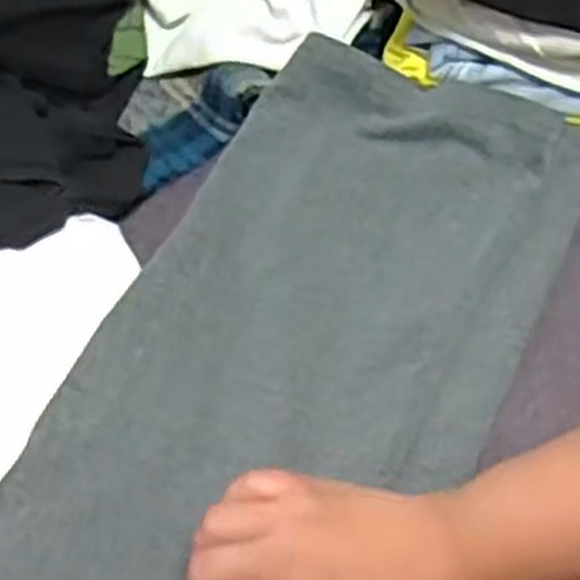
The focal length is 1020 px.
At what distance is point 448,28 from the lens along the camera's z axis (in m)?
0.69

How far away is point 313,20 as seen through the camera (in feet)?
2.47

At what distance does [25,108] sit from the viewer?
0.73 metres

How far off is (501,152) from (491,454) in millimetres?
206

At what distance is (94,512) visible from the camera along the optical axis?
561 mm

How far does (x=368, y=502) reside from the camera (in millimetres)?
502

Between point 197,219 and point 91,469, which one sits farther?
point 197,219

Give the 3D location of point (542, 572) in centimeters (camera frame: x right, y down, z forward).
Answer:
(11.5, 12.8, 46.3)

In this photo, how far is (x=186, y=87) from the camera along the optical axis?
2.570 ft

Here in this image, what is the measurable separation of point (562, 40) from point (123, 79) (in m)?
0.33

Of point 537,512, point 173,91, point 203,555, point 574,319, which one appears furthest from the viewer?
point 173,91

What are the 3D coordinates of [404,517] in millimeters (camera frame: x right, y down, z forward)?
(55, 108, 488)

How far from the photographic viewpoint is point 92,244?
2.269 ft

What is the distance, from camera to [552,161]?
2.204ft

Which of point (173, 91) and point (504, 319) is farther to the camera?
point (173, 91)

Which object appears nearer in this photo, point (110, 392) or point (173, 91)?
point (110, 392)

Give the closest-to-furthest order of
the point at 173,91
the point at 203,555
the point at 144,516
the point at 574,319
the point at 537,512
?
the point at 537,512 < the point at 203,555 < the point at 144,516 < the point at 574,319 < the point at 173,91

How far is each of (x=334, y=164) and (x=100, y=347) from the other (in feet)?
0.69

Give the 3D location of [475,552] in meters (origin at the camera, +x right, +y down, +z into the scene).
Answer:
(0.085, 0.120, 0.467)

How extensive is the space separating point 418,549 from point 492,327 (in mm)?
204

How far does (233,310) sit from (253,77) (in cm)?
19.3

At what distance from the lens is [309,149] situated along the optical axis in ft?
2.36

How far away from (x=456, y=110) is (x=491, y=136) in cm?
2.9
